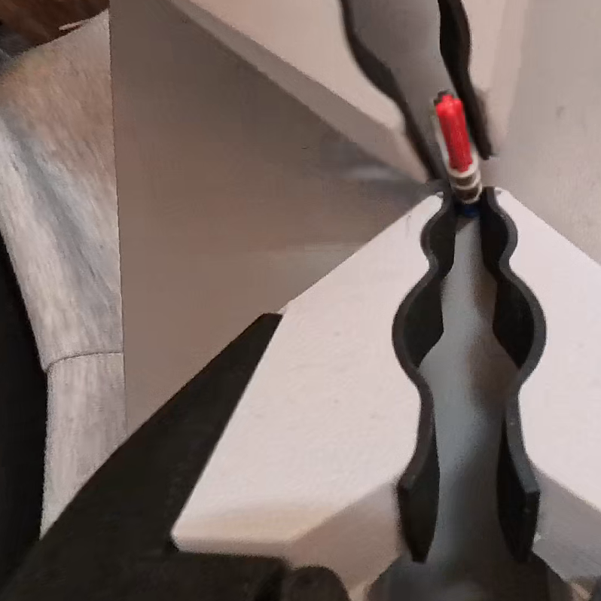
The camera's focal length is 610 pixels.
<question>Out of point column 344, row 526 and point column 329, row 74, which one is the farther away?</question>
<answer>point column 329, row 74</answer>
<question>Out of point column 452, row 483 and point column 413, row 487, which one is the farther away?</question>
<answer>point column 452, row 483</answer>
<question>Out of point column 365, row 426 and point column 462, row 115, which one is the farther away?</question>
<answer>point column 462, row 115</answer>
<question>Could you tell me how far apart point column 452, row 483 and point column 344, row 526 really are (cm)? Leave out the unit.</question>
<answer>7.7</answer>
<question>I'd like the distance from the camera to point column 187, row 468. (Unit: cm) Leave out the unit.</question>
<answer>7.9</answer>
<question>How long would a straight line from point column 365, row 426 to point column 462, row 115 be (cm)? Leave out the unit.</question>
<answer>6.6</answer>
